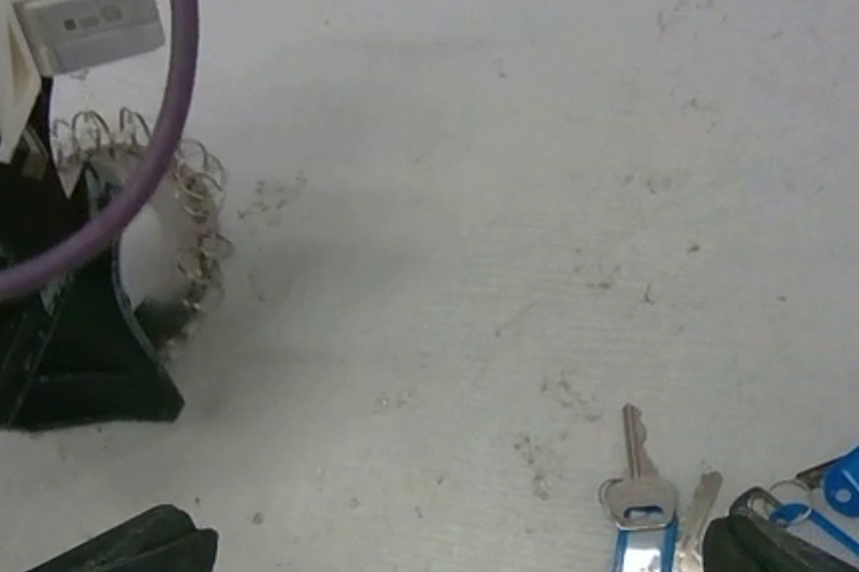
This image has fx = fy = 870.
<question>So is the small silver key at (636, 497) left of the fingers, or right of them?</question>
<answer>Right!</answer>
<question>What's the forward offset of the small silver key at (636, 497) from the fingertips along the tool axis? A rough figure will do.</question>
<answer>11 centimetres or so.</answer>
